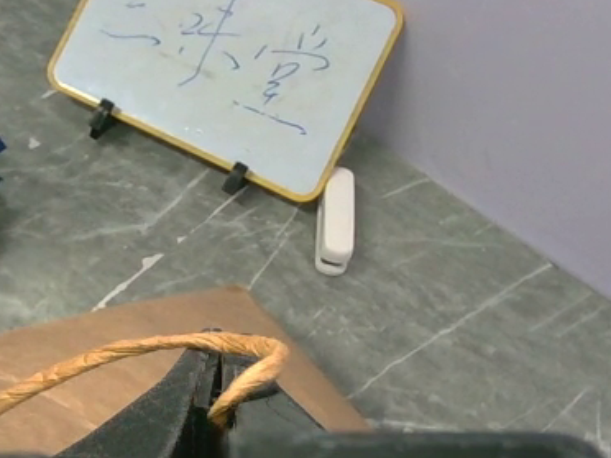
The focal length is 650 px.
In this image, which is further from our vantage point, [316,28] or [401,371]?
[316,28]

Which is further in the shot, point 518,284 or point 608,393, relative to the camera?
point 518,284

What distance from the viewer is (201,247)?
1.920 ft

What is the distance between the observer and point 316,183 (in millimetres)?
613

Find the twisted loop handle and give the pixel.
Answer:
(117, 357)

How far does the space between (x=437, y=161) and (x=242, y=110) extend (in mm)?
215

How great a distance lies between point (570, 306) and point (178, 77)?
43.8cm

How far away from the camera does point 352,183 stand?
0.62 meters

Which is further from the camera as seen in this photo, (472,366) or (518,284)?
(518,284)

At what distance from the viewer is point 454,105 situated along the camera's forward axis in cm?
64.8

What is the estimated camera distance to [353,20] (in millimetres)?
630

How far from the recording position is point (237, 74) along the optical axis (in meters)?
0.63

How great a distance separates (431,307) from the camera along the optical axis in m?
0.60

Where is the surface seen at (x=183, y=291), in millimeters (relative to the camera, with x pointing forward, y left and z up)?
(554, 107, -54)

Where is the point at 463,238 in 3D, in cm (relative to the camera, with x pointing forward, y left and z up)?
(66.0, -15.7, -1.1)

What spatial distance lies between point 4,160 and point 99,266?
15.3 cm

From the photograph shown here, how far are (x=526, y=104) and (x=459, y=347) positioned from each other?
0.23 meters

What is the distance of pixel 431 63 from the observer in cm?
63.9
